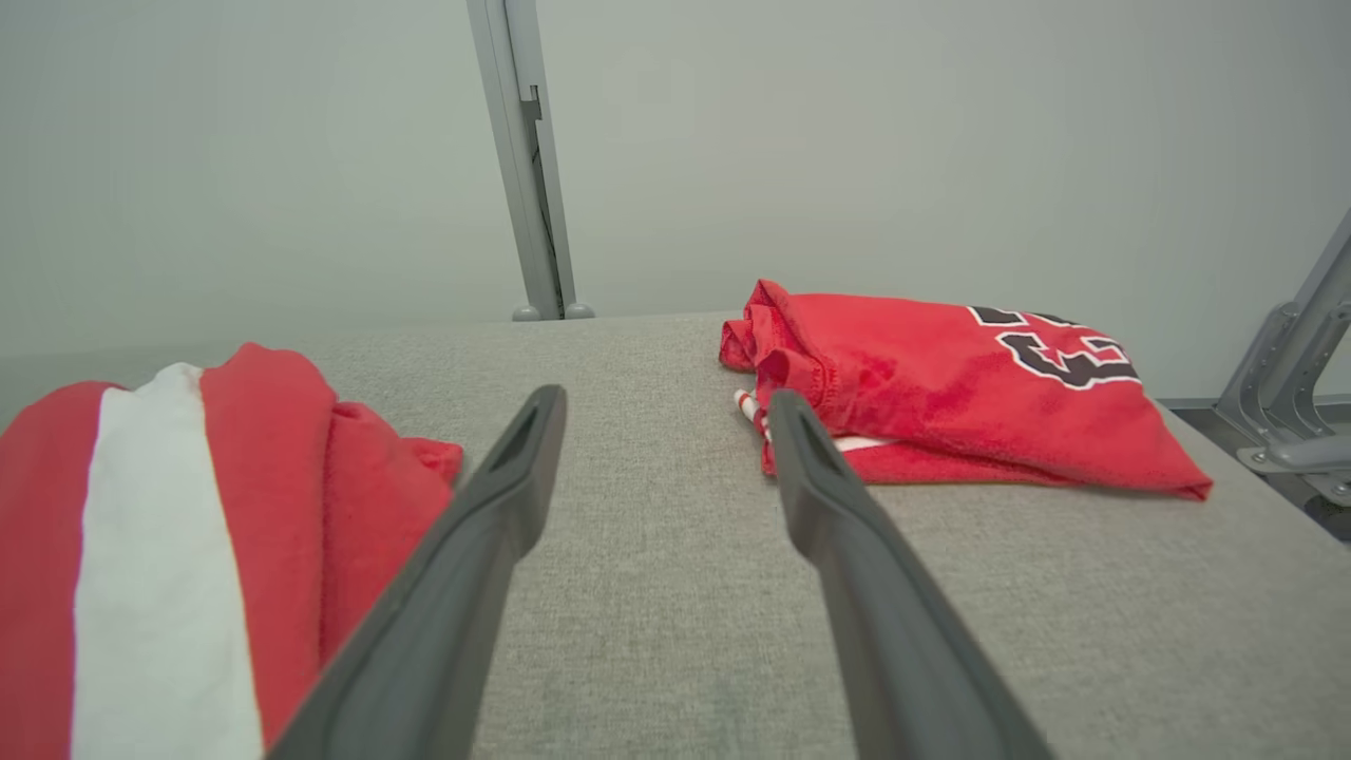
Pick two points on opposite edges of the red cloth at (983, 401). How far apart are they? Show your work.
Real size: about 19.6 cm
Edges: (756, 373), (1164, 425)
Apparent size = sqrt((1164 - 756)^2 + (425 - 373)^2) = 411 px
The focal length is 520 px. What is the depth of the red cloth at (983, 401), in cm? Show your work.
Distance = focal length * real size / apparent size = 520 * 19.6 / 411 = 24.8 cm
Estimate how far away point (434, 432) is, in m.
0.27
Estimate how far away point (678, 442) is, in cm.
25.4
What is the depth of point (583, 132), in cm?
57.7
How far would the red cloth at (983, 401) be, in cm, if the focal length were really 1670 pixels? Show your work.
Distance = focal length * real size / apparent size = 1670 * 19.6 / 411 = 79.6 cm
